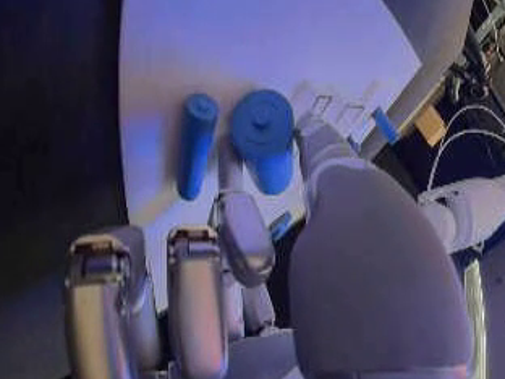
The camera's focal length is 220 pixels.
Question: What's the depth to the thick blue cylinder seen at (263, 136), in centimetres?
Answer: Around 11.9 centimetres

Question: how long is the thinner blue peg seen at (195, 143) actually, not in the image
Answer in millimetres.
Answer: Around 47 millimetres

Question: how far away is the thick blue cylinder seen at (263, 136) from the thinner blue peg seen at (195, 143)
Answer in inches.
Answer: Around 1.6 inches

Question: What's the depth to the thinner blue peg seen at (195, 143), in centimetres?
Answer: Around 8.9 centimetres

